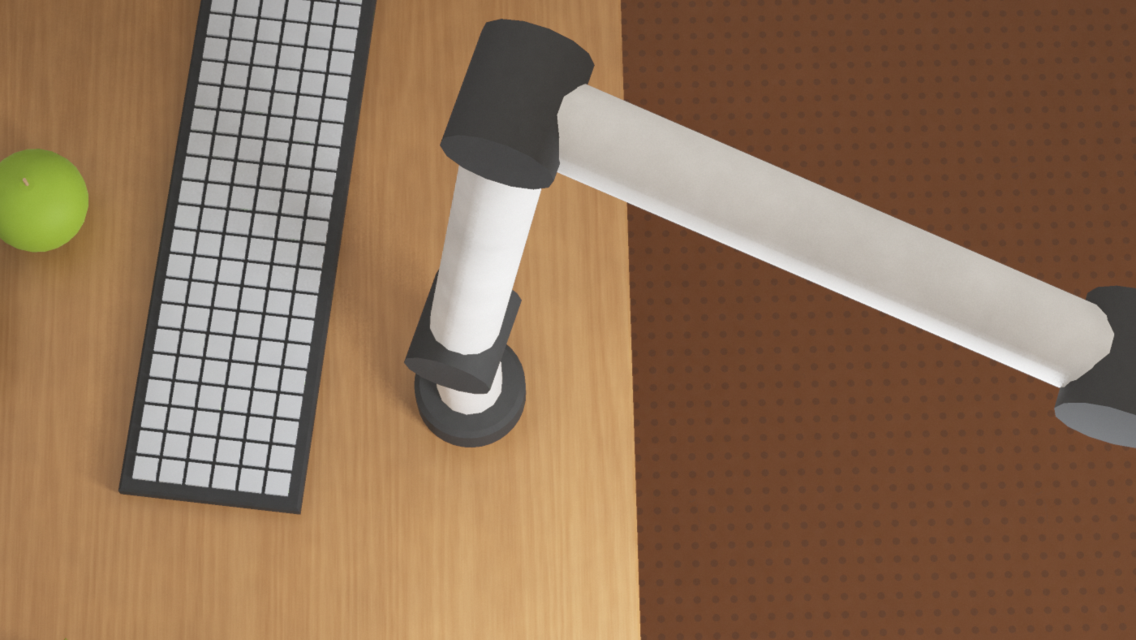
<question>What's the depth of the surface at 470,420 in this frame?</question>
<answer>1.9 m.</answer>
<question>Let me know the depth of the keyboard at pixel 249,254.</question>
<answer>2.0 m.</answer>
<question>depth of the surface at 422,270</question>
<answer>2.0 m.</answer>
